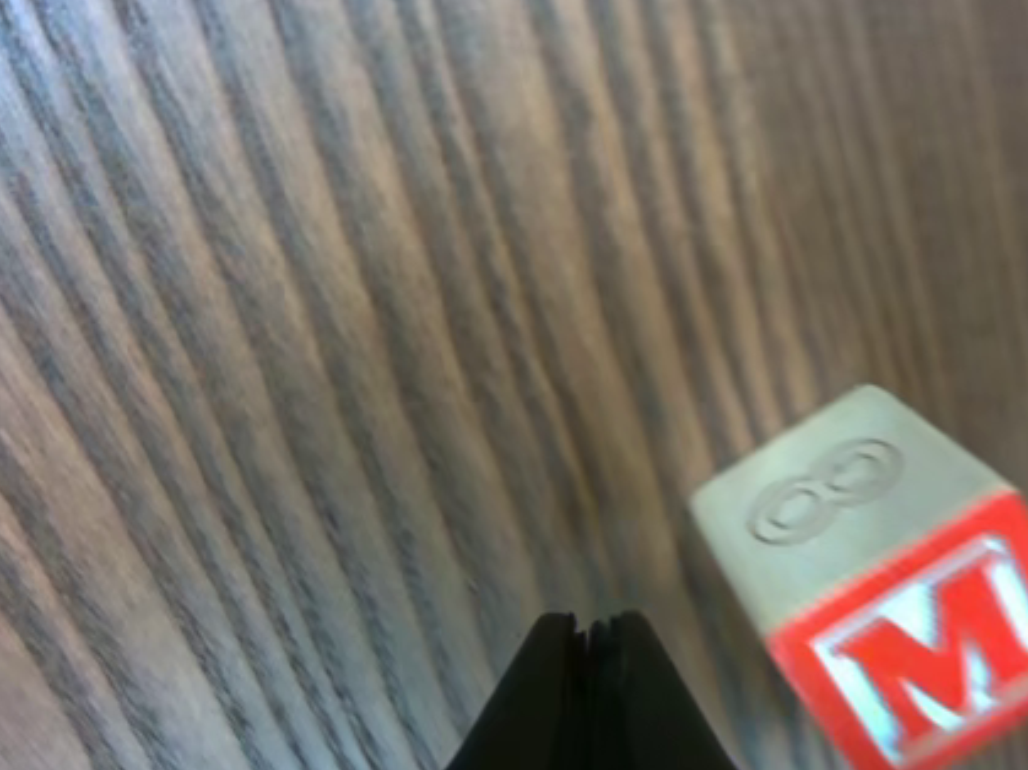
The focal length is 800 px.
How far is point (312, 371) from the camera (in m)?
0.09
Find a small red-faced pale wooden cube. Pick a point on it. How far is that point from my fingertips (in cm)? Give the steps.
Where the fingertips would meet: at (591, 656), depth ≈ 9.5 cm
Small red-faced pale wooden cube: at (869, 530), depth ≈ 8.6 cm
Forward = object depth − fingertip depth = 8.6 − 9.5 = -0.9 cm
Right of the fingertips ≈ 3.0 cm
Down from the fingertips ≈ -1.7 cm
Straight-line distance = √(forward² + right² + down²) = √((-0.9)² + 3.0² + (-1.7)²) = 3.6 cm
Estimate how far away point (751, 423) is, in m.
0.10
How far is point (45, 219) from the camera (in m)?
0.08
